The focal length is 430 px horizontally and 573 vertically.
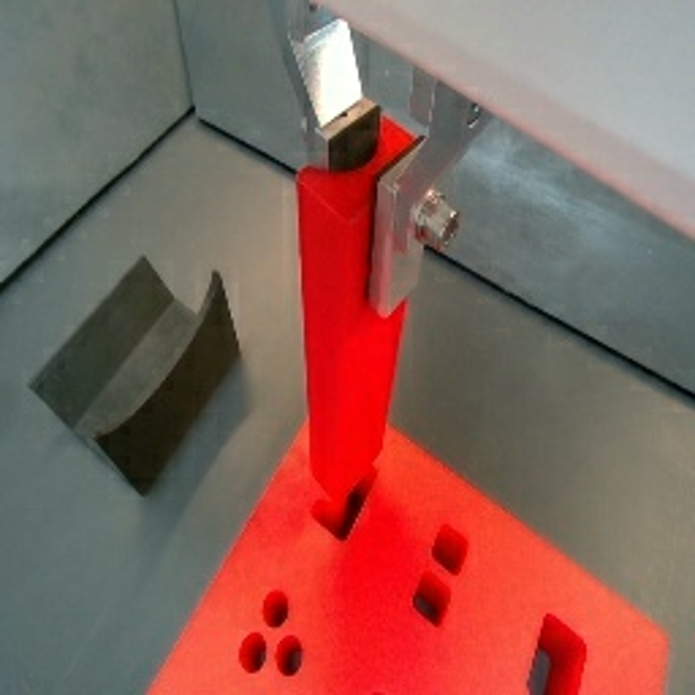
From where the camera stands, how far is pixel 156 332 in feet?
1.223

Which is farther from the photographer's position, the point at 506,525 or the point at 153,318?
the point at 153,318

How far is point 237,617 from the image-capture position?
237mm

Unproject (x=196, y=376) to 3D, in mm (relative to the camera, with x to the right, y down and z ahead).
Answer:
(-110, 15, 329)

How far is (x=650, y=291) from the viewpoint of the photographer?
35.2 cm

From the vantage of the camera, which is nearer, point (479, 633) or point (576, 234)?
point (479, 633)

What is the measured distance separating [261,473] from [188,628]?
0.104 m

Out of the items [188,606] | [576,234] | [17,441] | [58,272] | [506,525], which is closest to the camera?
[506,525]

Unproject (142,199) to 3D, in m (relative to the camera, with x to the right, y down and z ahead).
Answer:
(-0.213, -0.122, 0.456)

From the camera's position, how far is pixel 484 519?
0.852 ft

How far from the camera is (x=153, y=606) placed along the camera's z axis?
0.285 meters

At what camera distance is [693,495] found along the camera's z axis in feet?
1.038

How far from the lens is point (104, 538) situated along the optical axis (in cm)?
30.4

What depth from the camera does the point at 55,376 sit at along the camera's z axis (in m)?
0.325

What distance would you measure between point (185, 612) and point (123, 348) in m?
0.173

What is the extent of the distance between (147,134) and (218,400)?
0.283m

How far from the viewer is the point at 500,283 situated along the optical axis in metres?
0.396

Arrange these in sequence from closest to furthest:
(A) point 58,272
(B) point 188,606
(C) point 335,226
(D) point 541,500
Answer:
1. (C) point 335,226
2. (B) point 188,606
3. (D) point 541,500
4. (A) point 58,272

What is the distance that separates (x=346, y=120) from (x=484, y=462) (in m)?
0.259

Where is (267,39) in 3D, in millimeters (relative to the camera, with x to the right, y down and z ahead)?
(-74, -239, 432)

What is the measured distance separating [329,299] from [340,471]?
0.092 metres

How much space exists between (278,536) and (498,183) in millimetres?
301

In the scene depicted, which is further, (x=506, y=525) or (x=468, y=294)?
(x=468, y=294)
